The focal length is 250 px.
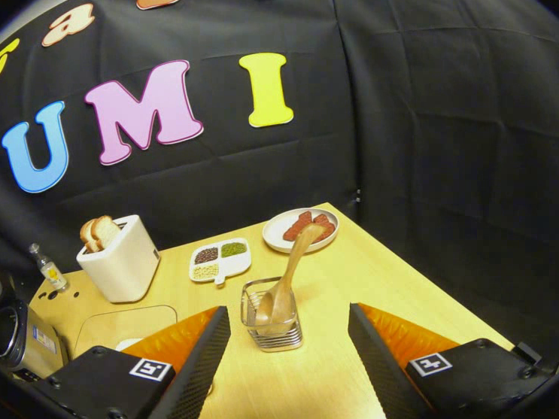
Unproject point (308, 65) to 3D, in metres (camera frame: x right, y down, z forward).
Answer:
(0.105, -0.603, 0.740)

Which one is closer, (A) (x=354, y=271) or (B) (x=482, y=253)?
(A) (x=354, y=271)

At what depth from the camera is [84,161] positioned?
0.560m

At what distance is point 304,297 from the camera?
41.1cm

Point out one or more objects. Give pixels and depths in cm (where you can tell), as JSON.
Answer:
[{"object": "clear container", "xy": [126, 322]}, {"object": "wooden spoon", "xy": [296, 262], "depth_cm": 30.6}, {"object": "cooker", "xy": [28, 344]}, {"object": "table", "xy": [284, 408]}, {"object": "small bottle", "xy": [49, 267]}, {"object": "wire chopstick holder", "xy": [273, 332]}]

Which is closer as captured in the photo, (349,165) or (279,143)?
(279,143)

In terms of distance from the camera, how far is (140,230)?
1.838 feet

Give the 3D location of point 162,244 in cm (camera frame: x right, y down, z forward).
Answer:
(-40.5, 14.1, 76.0)

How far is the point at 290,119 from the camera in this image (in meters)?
0.792

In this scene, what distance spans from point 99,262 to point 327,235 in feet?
1.714

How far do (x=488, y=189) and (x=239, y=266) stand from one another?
2.568ft

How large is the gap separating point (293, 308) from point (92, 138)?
76.5 centimetres

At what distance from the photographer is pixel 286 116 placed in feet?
2.563

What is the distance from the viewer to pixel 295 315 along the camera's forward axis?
0.926ft

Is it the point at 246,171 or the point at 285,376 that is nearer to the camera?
the point at 285,376

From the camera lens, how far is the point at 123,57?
48.8 cm

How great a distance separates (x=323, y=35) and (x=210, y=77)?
0.506m

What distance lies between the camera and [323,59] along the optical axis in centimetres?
74.9
